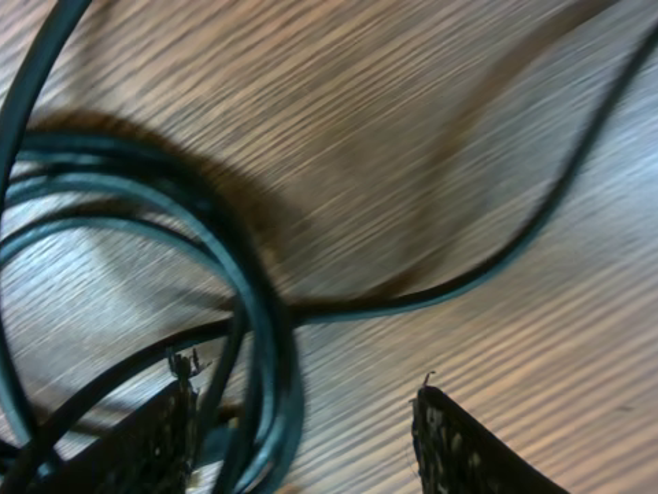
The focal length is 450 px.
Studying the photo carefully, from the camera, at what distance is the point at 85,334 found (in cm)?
14.3

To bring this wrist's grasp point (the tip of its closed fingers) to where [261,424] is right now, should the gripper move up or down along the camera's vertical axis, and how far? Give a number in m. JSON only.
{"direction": "down", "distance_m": 0.023}

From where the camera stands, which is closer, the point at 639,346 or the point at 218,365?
the point at 218,365

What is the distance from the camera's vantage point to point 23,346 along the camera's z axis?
0.462 ft

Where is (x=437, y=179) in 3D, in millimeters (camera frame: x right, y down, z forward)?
(35, -22, 144)

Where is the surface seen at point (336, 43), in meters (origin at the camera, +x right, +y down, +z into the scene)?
(0.002, -0.057, 0.124)

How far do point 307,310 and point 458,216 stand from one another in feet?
0.20

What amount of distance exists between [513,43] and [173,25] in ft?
0.32

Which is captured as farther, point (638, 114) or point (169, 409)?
point (638, 114)

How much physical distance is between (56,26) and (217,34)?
0.04m

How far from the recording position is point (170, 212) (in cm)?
12.6

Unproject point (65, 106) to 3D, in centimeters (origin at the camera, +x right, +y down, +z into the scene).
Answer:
(-7.2, -3.8, 11.8)

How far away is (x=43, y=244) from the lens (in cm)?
13.0

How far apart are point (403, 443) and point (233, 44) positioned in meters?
0.16

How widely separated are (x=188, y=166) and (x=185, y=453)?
78 mm

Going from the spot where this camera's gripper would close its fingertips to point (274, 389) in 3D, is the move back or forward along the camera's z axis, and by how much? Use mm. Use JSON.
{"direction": "forward", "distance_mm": 41}

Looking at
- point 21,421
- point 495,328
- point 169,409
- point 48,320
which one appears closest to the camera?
point 169,409

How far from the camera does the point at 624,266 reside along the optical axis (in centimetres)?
17.0

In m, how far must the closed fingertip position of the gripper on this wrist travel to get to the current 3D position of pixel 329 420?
0.09

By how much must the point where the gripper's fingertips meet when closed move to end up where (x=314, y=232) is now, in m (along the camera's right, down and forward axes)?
(0.000, -0.039, 0.049)

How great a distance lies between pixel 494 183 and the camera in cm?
14.8

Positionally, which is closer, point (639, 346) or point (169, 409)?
point (169, 409)

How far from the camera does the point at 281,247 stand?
143mm

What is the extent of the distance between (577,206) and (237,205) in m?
0.12

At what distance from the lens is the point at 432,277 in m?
0.16

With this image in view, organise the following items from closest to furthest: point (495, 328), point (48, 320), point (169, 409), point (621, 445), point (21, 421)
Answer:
1. point (169, 409)
2. point (21, 421)
3. point (48, 320)
4. point (495, 328)
5. point (621, 445)

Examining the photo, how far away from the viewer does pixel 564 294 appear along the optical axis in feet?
0.56
